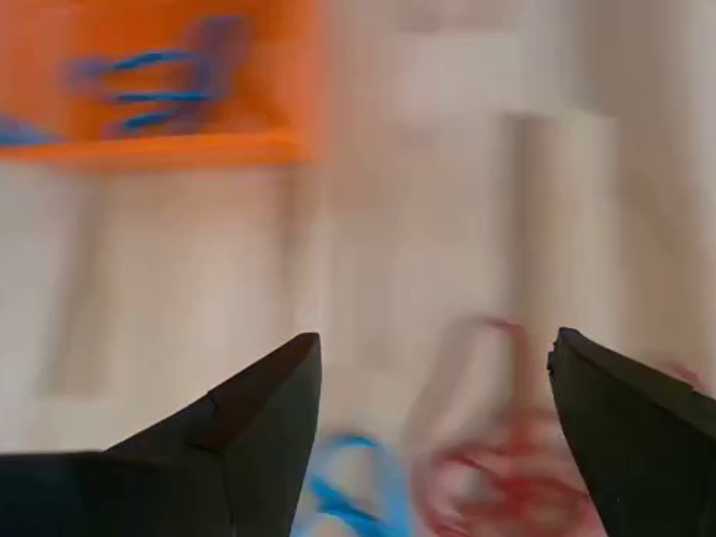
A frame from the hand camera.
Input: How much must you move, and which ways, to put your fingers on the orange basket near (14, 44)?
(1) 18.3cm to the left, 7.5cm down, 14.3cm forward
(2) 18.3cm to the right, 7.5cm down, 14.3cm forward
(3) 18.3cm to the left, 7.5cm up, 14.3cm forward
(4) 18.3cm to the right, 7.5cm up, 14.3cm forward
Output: 3
